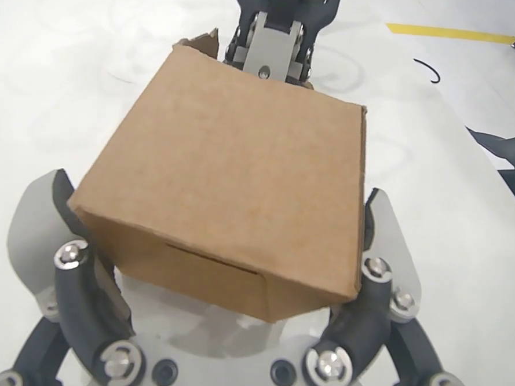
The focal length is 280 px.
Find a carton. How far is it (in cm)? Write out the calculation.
Position in the image: (233, 181)
Opposite edges: (107, 143), (361, 231)
Apparent size = √((361 - 107)² + (231 - 143)²) = 269 px
Real size ≈ 8.1 cm
Depth = focal length × real size / apparent size = 280 × 8.1 / 269 = 8.4 cm
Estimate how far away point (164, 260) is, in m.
0.087
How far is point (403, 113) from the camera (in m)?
0.244
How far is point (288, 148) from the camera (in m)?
0.094
